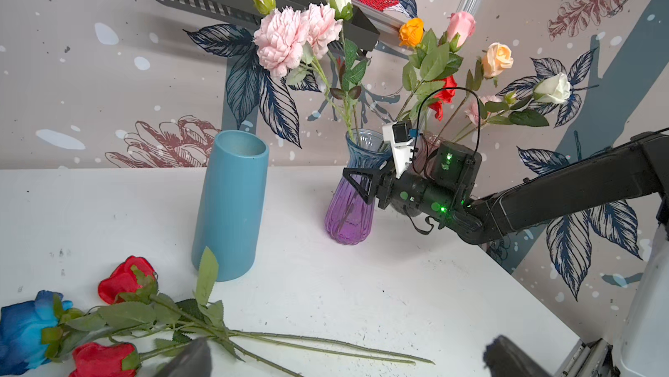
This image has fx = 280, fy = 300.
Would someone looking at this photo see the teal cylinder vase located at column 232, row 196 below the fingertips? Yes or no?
No
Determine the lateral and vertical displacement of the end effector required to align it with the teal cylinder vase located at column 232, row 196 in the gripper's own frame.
15.3 centimetres to the left, then 9.1 centimetres down
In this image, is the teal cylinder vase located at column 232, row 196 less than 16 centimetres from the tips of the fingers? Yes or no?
No
